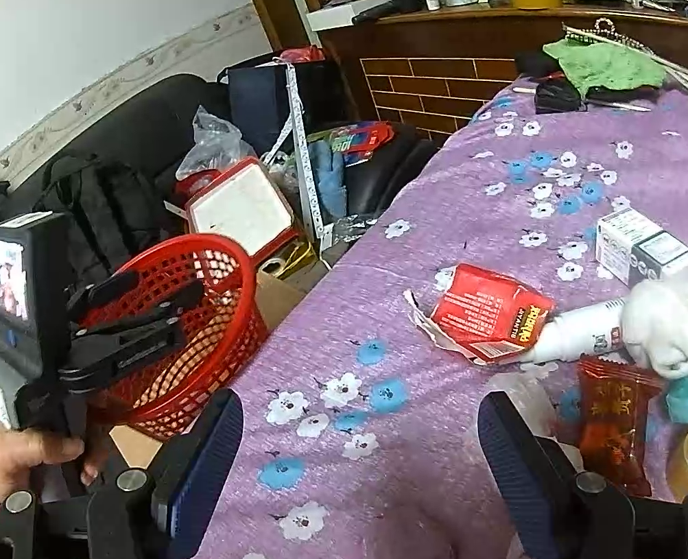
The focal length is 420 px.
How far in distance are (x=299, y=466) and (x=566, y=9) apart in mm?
837

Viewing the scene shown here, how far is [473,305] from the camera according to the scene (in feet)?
0.839

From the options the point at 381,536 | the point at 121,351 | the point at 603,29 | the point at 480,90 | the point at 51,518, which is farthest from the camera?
the point at 480,90

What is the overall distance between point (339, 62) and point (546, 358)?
1171 mm

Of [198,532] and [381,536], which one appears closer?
[198,532]

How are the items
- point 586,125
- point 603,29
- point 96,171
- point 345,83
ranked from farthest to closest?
point 345,83
point 96,171
point 603,29
point 586,125

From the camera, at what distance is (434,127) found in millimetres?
1052

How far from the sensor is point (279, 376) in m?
0.287

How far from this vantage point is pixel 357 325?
11.86 inches

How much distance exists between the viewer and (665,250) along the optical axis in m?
0.211

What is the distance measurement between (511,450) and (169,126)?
127.2cm

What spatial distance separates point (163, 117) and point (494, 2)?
3.130 ft

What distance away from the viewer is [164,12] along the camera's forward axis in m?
1.174

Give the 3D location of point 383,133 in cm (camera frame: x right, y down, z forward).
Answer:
(9.9, -37.0, 101.7)

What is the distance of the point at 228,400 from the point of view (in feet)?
0.352

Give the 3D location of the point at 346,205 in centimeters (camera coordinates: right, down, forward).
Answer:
(0.4, -17.1, 96.2)

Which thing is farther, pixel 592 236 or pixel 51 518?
pixel 592 236

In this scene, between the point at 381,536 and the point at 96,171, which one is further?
the point at 96,171

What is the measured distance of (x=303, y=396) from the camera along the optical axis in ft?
0.887

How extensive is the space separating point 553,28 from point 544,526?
2.790 ft

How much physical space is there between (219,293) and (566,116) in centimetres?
42.2

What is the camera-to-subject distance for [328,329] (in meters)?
0.306

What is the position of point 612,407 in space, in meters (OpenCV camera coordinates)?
(0.132, 0.063, 0.170)
